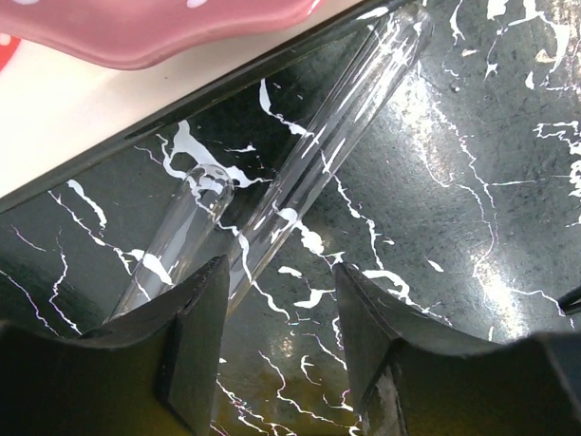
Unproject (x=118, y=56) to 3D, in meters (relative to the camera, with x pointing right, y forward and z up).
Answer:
(-0.048, 0.102, 0.045)

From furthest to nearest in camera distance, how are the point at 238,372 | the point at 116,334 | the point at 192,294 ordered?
the point at 238,372 → the point at 192,294 → the point at 116,334

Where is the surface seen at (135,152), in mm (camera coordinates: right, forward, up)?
(-61, 145, 26)

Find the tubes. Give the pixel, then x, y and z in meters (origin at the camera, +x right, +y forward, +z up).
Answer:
[345, 123], at (0.021, 0.140, 0.036)

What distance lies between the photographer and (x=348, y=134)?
0.143 metres

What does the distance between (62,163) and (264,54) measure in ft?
0.262

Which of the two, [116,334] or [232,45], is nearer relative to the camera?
[116,334]

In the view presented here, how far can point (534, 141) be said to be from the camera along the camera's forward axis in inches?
5.72

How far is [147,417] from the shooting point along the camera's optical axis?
0.064 metres

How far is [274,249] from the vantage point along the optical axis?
169mm

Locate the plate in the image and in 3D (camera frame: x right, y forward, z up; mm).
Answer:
(127, 28), at (-47, 105, 54)

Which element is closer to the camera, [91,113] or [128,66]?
[128,66]

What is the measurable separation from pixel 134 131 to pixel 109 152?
13 millimetres

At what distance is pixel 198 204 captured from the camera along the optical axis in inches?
6.15

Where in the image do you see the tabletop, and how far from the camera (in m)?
[477,208], 0.160 m

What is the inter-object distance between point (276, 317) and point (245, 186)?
75 millimetres

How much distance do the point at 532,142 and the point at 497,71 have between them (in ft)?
0.111

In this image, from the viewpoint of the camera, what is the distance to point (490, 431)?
47 millimetres

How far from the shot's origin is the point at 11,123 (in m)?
0.133

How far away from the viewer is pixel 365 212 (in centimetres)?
16.0
